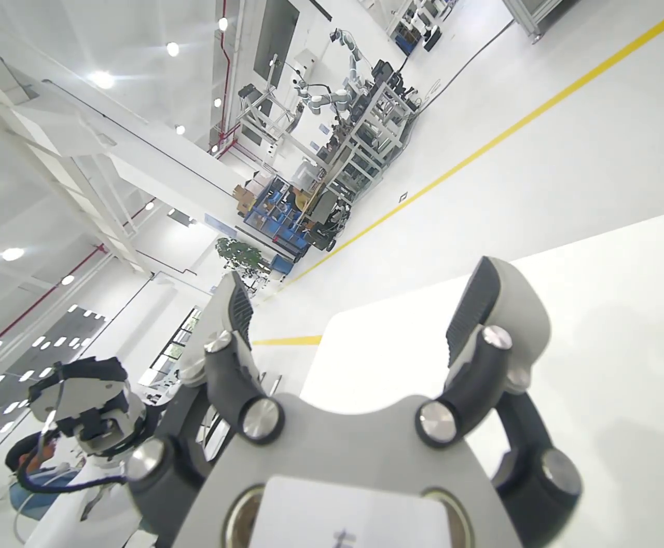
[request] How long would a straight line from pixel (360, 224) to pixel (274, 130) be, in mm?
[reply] Around 2498 mm.
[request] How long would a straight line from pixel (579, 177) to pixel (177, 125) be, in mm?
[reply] Around 7491 mm.
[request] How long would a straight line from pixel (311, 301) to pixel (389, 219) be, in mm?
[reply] Around 1592 mm.
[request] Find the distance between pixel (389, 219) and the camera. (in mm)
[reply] Around 2614 mm.
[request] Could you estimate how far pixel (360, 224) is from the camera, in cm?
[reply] Around 335.8 cm.
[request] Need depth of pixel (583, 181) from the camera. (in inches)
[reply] Around 40.8 in.
